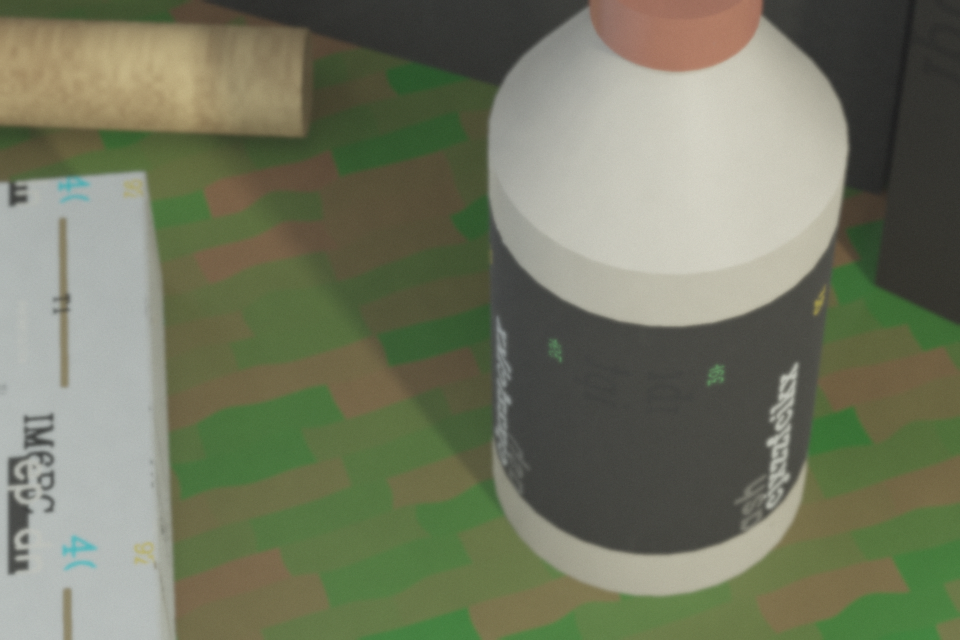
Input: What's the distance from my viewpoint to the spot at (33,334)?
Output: 61 cm
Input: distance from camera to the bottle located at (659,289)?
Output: 53 cm
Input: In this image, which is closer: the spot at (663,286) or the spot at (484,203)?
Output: The spot at (663,286)
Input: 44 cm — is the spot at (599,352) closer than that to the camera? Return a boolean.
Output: False
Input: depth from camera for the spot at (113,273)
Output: 62 cm
